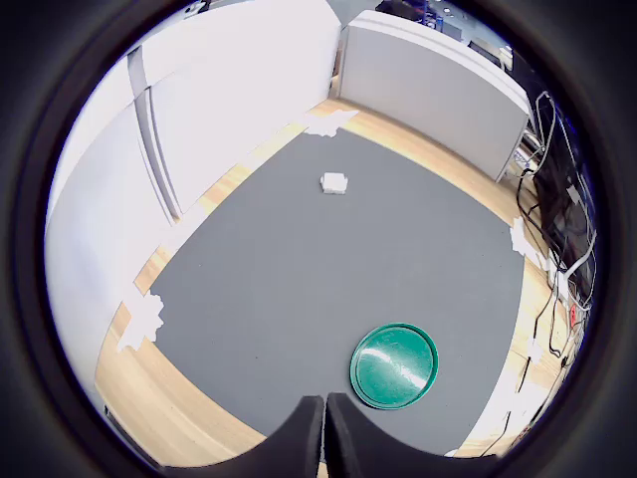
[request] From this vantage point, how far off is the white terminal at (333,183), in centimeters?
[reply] 32.0 centimeters
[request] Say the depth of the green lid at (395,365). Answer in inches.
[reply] 8.8 inches
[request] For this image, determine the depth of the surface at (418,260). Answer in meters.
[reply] 0.285 meters
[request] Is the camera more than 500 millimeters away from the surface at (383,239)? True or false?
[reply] False
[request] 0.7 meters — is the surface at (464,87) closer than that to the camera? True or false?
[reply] True
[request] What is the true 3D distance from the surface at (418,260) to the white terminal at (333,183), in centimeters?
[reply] 12.8 centimeters
